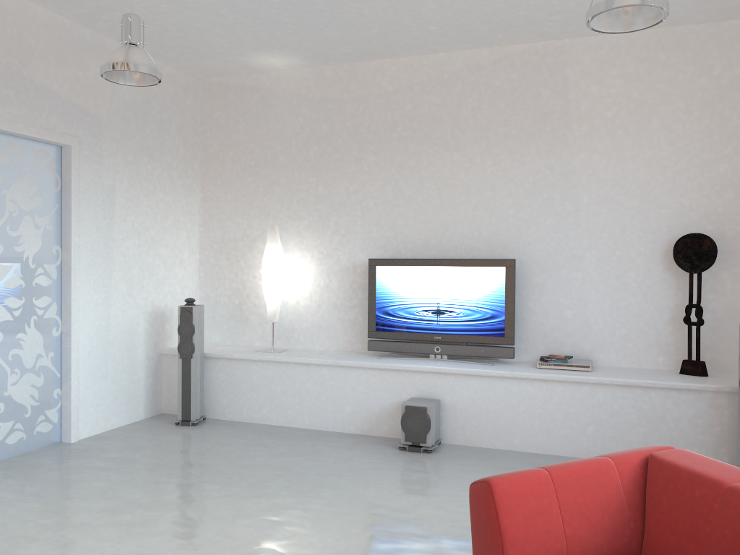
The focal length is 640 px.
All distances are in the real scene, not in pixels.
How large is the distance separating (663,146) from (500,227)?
1.49 meters

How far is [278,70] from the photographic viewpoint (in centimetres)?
659

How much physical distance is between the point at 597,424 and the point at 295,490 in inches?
94.3

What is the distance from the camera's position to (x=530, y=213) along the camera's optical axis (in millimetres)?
5741

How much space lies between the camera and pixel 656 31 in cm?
536

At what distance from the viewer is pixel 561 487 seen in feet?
8.13

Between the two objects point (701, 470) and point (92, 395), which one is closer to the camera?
point (701, 470)

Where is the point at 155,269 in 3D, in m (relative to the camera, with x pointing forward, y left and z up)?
(6.31, 2.12, 0.07)

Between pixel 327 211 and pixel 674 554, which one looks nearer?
pixel 674 554

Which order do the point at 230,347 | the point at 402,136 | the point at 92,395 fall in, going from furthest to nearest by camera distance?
the point at 230,347
the point at 402,136
the point at 92,395

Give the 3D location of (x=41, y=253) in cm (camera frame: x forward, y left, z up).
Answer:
(516, 265, 20)

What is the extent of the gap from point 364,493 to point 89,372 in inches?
110

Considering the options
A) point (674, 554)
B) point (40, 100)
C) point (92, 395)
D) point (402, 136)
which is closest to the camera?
point (674, 554)

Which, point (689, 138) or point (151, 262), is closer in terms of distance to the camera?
point (689, 138)

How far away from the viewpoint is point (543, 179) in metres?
5.70

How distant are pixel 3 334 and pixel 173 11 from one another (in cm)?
282

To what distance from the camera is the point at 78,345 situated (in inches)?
212

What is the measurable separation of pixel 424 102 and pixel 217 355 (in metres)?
3.11

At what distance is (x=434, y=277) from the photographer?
19.1 ft

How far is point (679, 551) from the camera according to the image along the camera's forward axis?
7.59ft

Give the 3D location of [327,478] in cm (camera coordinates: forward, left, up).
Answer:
(451, 30, -141)

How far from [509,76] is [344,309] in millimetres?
2683

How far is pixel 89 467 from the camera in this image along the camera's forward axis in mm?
4689
